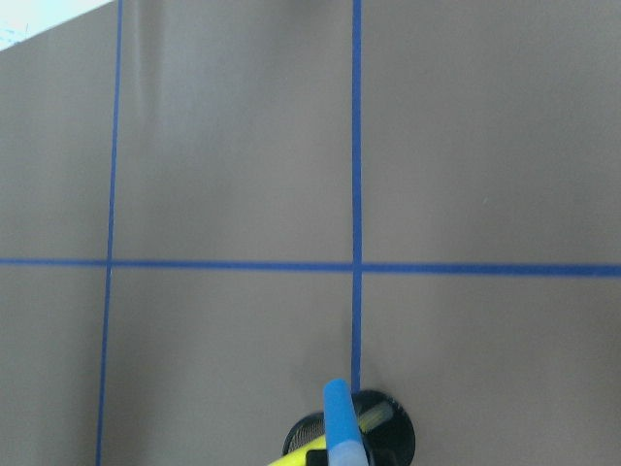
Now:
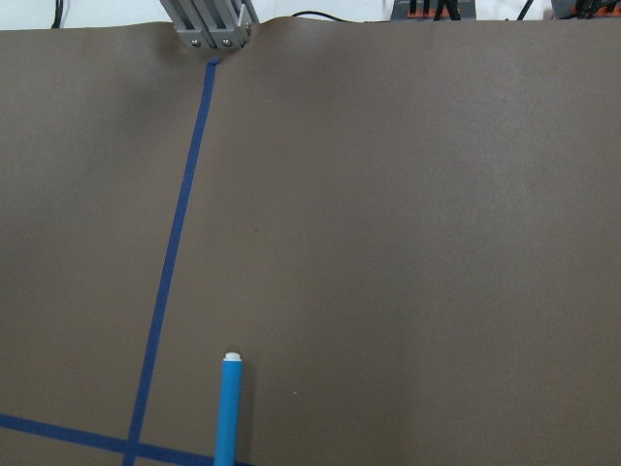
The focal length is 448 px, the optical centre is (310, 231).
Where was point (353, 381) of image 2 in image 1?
[539, 179]
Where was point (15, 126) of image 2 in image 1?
[208, 50]
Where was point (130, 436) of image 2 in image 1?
[354, 259]
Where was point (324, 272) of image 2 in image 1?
[496, 94]
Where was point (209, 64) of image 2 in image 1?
out of view
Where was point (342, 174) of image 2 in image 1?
[499, 0]
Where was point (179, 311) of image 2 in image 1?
[371, 158]
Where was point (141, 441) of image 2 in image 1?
[363, 261]
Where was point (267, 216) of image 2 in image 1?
[433, 60]
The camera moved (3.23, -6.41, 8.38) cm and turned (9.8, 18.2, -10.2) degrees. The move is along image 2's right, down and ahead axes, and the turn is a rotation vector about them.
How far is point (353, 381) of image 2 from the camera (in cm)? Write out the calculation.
In image 1: (539, 179)
Lens distortion: small
With the camera's turn undone = (539, 179) rotated by (-9.8, -18.2, 10.2) degrees = (379, 283)
Parallax in y = 283 - 381 = -98 px
Pixels from centre = 283 - 231 = 52 px
Depth = (focal length * move down - pixels from centre * move ahead) / parallax = (448 * (-6.41) - 52 * 8.38) / (-98) = (-2871.68 - 435.76) / (-98) = -3307.44 / (-98) = 33.7 cm
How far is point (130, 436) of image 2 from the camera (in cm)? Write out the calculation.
In image 1: (354, 259)
Lens distortion: small
With the camera's turn undone = (354, 259) rotated by (-9.8, -18.2, 10.2) degrees = (196, 334)
Parallax in y = 334 - 436 = -102 px
Pixels from centre = 334 - 231 = 103 px
Depth = (focal length * move down - pixels from centre * move ahead) / parallax = (448 * (-6.41) - 103 * 8.38) / (-102) = (-2871.68 - 863.14) / (-102) = -3734.82 / (-102) = 36.6 cm
